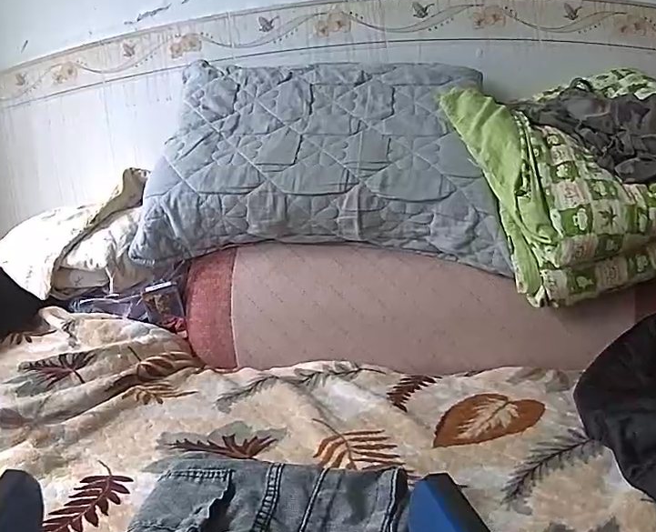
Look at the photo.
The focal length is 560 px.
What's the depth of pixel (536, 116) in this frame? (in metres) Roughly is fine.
0.81 m.

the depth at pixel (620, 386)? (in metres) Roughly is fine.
0.59 m.

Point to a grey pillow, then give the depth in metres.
(321, 156), 0.83 m

